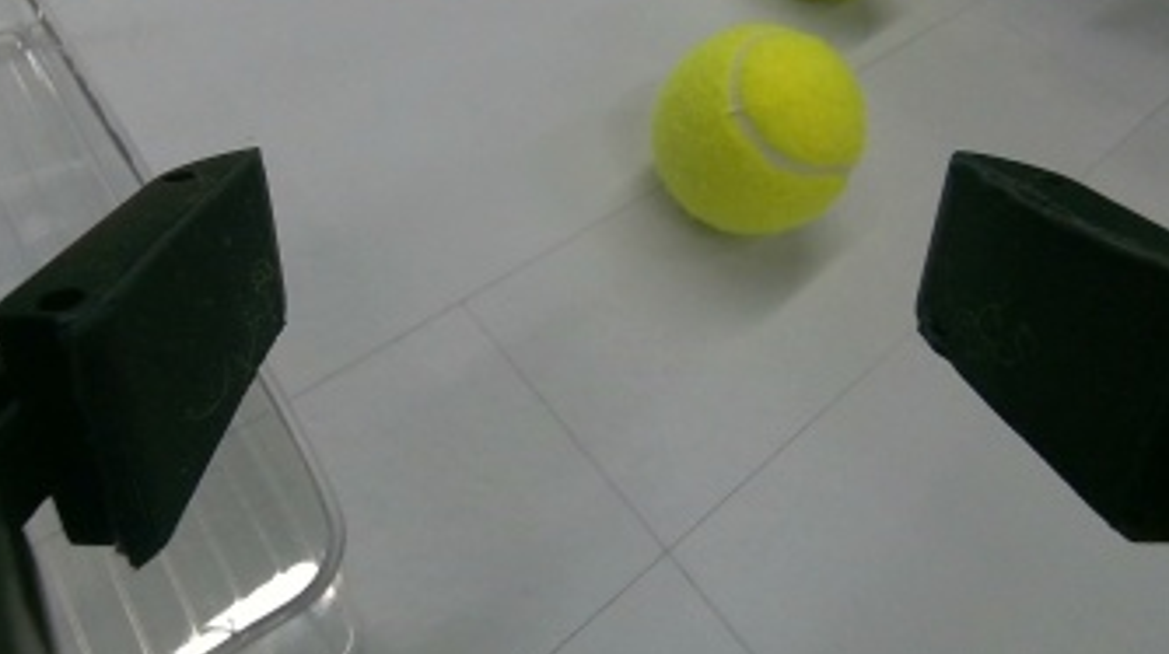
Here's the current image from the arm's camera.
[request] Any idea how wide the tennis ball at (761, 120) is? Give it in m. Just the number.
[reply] 0.062
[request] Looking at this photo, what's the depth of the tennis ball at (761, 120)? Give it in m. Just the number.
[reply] 0.215
